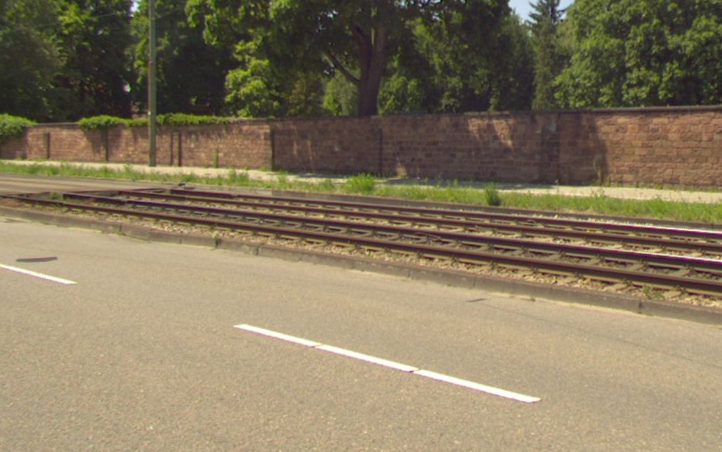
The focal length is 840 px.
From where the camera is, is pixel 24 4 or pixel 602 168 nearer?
pixel 602 168

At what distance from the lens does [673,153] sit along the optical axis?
2055 centimetres

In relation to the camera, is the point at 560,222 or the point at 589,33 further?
the point at 589,33

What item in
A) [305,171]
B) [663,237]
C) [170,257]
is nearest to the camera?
[170,257]

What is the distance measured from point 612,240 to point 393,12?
17096 millimetres

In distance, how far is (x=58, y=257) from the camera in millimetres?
12599

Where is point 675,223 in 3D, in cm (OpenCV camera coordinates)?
(560, -1, 1464)

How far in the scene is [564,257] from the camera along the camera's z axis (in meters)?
11.6

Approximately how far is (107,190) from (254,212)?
10657 millimetres

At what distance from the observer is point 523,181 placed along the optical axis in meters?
24.2

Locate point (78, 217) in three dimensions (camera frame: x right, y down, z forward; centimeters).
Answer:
(-608, -23, 1935)

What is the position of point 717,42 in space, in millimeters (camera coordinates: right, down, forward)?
(25631, -12575, 57282)

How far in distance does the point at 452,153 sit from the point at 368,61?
227 inches

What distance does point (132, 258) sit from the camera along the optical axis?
12.5 meters

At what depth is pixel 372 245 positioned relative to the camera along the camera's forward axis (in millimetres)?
14303

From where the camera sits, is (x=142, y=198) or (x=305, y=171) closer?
(x=142, y=198)

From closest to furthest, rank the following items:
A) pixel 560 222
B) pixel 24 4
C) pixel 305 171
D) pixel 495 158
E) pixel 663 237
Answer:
1. pixel 663 237
2. pixel 560 222
3. pixel 495 158
4. pixel 305 171
5. pixel 24 4

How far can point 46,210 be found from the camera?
68.0 feet

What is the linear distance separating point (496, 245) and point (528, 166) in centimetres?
1190

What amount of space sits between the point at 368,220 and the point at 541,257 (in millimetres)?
5554

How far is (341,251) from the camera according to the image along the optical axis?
12852mm

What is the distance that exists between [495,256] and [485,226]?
4.23 m

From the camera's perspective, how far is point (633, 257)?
1076cm
